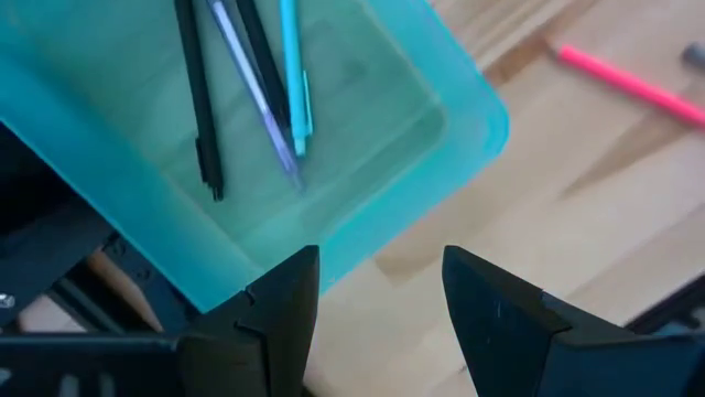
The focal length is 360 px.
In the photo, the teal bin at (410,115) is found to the right of the gripper.
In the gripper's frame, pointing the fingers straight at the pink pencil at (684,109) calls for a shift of 8.3 in right and 1.3 in up.
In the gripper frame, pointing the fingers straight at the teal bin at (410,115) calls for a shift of 1.0 in right and 1.1 in up.
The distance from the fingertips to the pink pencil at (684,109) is 10.3 in.
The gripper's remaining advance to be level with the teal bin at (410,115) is 5.7 in.
